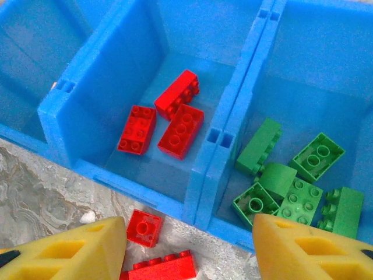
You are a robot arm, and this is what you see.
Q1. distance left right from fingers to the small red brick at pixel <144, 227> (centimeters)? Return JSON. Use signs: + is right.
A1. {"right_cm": -4.7}

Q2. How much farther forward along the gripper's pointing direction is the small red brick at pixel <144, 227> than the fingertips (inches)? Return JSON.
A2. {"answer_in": 4.5}

